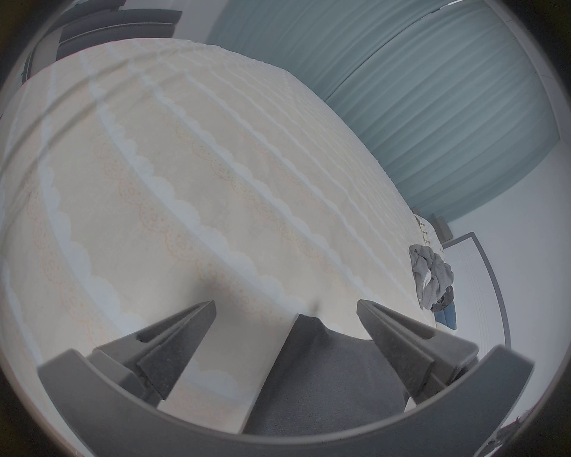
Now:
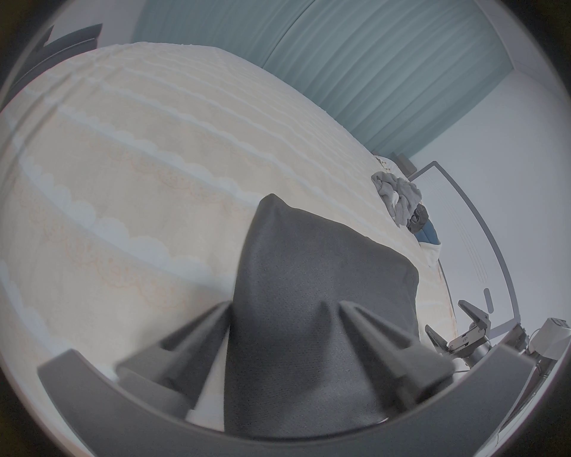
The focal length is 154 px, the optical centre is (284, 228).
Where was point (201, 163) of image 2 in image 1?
[248, 251]
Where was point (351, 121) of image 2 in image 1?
[399, 173]
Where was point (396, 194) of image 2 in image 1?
[429, 273]
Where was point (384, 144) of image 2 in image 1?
[426, 204]
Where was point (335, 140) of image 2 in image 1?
[383, 202]
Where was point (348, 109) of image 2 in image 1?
[399, 160]
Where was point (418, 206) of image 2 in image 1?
[447, 289]
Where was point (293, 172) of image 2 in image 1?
[340, 260]
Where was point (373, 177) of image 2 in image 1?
[411, 248]
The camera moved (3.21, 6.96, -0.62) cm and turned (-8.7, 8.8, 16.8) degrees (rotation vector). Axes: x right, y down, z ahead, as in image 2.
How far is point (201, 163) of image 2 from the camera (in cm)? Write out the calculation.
Same point in image 1: (248, 251)
Lens distortion: too large to triangulate
Depth by eye ≈ 12.2 cm
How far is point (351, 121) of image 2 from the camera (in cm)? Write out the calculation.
Same point in image 1: (399, 173)
Lens distortion: too large to triangulate
Depth by eye ≈ 119.2 cm
